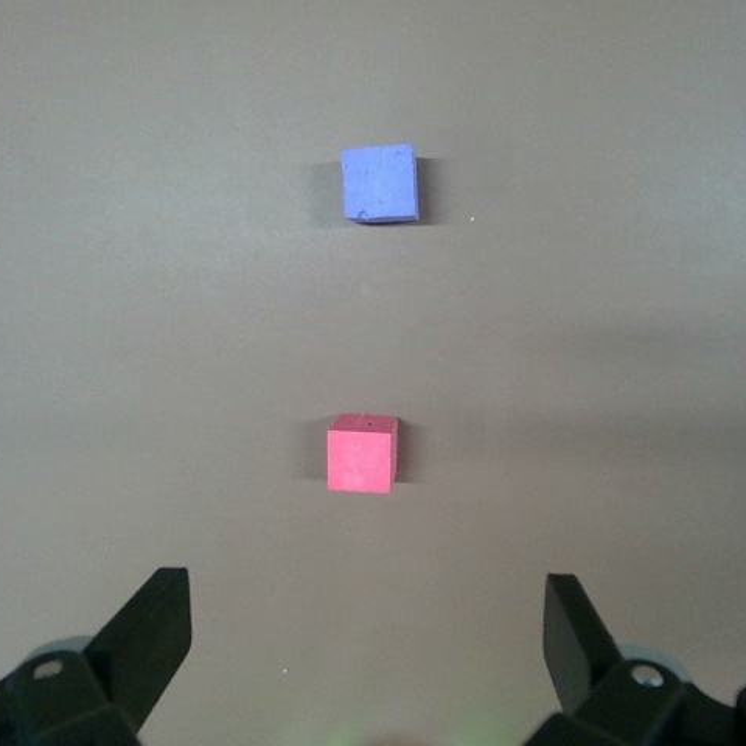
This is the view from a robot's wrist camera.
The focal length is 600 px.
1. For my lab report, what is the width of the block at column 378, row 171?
61 mm
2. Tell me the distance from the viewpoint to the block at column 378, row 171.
511 mm
